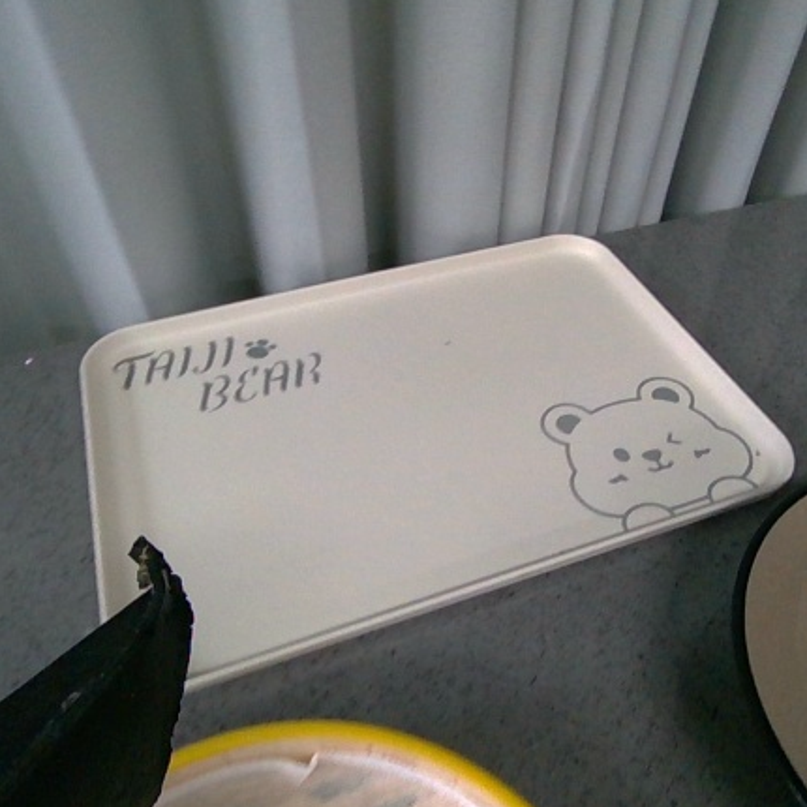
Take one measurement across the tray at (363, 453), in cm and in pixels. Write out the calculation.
Physical span ≈ 39.1 cm
Edge pixels: (94, 530), (685, 333)
Apparent span = √((685 − 94)² + (530 − 333)²) = 623 px
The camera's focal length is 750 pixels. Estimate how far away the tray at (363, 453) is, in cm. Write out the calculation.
Depth = focal length × physical span / apparent span = 750 × 39.1 / 623 = 47.1 cm
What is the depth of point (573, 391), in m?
0.49
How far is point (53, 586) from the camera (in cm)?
38.4
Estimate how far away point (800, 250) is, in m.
0.61
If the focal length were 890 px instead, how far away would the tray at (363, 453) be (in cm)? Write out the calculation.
Depth = focal length × physical span / apparent span = 890 × 39.1 / 623 = 55.9 cm
